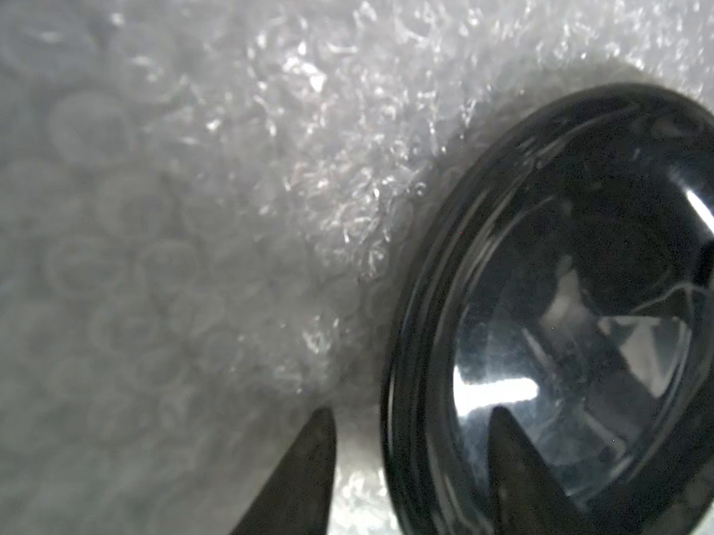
Operator: How far is the bubble wrap at pixel (181, 96) from the end of the gripper fingers? (in centimetres) Tell me briefly.
Robot: 8.7 centimeters in a straight line.
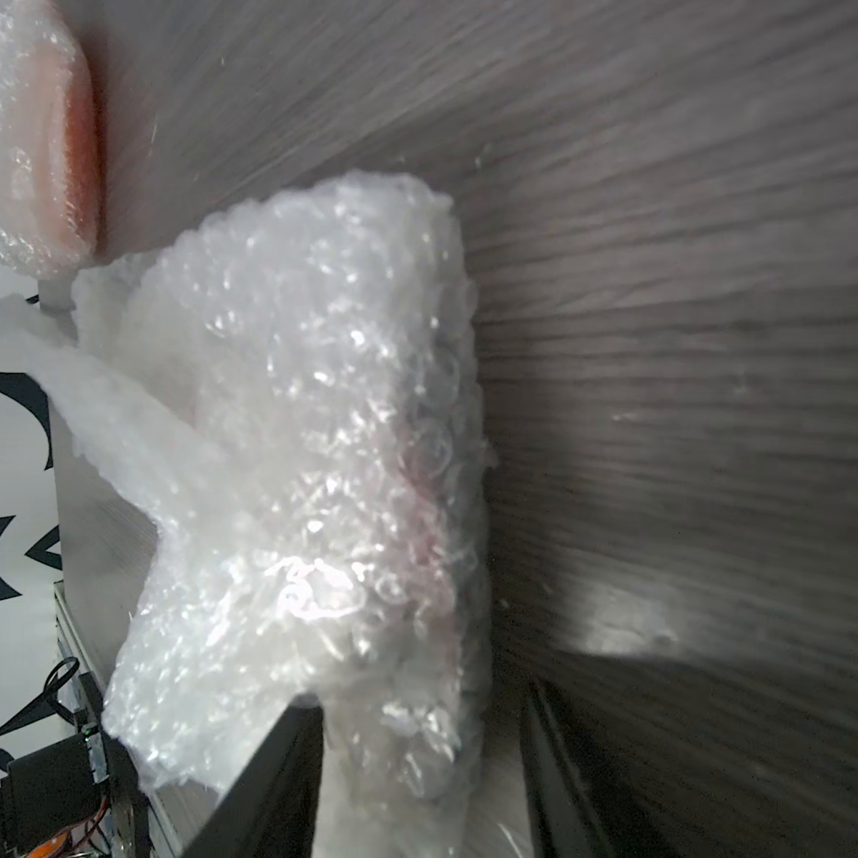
Operator: How far is the bubble wrap at pixel (31, 216) from the end of the gripper fingers? (in centimetres) Tell me briefly.
Robot: 35.8 centimeters in a straight line.
